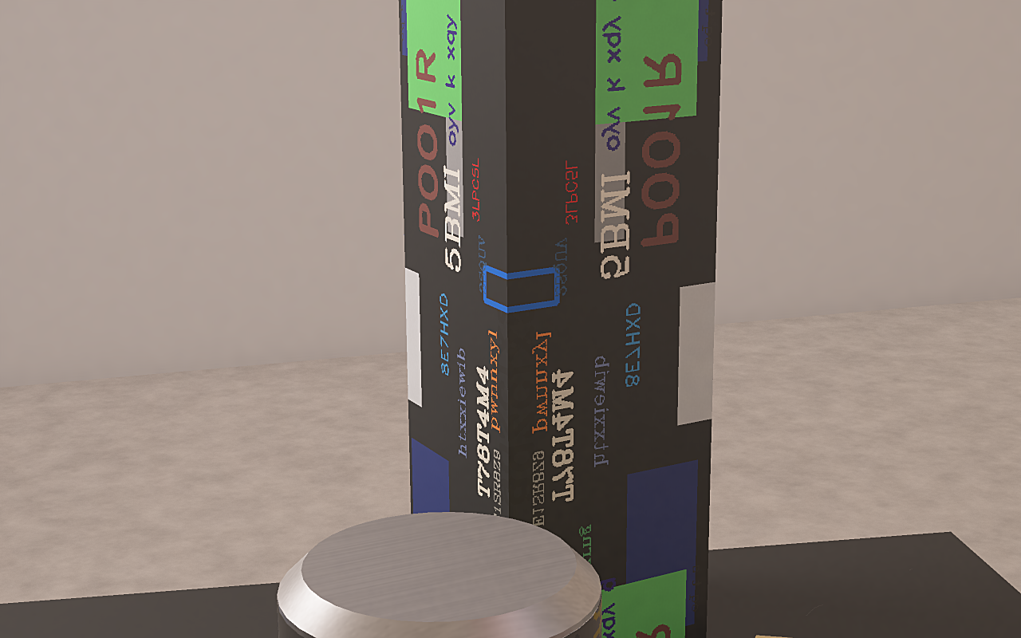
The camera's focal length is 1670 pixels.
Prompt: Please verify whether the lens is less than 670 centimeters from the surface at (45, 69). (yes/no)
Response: Yes.

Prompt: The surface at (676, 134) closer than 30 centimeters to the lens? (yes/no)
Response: No.

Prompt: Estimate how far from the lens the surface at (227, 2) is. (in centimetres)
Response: 303.6 centimeters.

